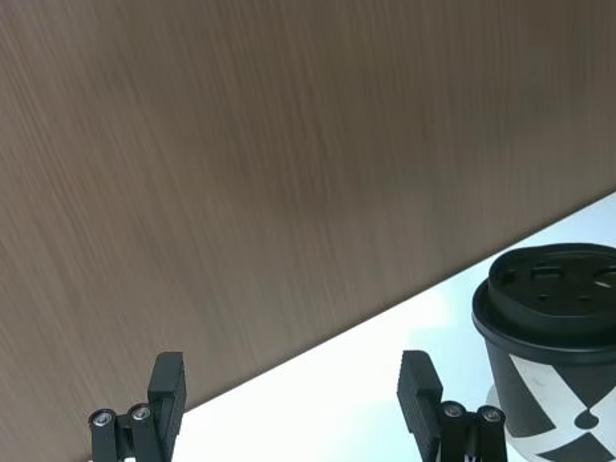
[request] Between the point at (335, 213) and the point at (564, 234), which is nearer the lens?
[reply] The point at (335, 213)
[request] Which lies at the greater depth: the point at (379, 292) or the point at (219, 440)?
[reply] The point at (379, 292)
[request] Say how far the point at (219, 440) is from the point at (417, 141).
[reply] 11.3 inches
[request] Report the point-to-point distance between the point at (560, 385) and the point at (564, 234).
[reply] 12.2 inches
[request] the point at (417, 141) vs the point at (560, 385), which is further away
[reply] The point at (417, 141)
